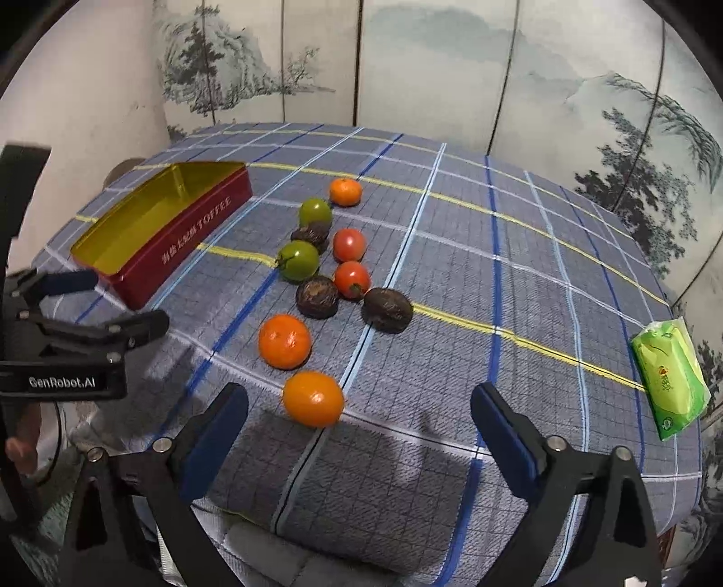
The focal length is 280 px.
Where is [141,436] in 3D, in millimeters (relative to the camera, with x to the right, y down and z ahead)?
(-160, 95, 139)

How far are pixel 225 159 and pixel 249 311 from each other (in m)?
0.417

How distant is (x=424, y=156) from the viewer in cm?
47.9

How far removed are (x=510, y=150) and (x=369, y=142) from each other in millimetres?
563

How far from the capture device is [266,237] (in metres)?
0.287

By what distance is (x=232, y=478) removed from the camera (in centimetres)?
13.7

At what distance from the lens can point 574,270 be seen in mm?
290

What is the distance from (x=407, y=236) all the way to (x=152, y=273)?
277 mm

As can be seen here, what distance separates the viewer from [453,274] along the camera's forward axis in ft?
0.869

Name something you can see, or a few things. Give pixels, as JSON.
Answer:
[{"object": "green packet", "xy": [669, 375]}]

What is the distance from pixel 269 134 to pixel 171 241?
18.73 inches

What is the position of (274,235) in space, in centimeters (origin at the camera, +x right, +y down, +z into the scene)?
(-9.3, -7.9, 29.0)

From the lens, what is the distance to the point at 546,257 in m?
0.300

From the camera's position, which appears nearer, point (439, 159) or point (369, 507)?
point (369, 507)

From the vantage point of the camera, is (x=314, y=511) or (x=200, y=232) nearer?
(x=314, y=511)

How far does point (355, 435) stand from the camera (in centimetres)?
16.5

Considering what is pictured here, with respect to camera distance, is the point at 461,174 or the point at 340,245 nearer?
the point at 340,245

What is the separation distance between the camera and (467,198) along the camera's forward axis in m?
0.374
